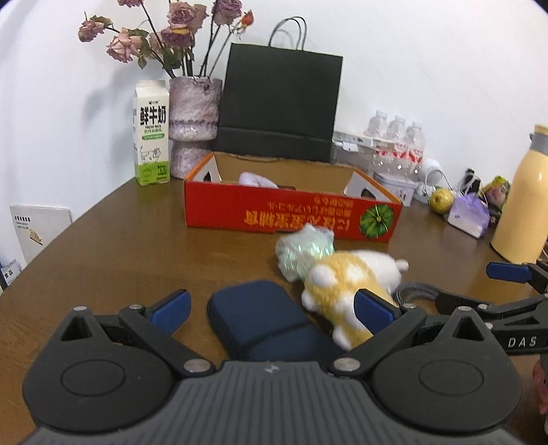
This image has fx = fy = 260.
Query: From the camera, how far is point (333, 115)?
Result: About 51.2 cm
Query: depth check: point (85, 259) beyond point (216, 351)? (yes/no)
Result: Yes
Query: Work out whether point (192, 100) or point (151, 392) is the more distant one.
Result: Point (192, 100)
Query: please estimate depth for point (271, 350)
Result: About 16.1 cm
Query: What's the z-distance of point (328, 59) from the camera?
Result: About 45.7 cm
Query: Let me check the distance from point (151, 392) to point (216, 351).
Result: About 15.2 cm
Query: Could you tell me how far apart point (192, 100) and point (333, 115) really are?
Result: About 30.7 cm
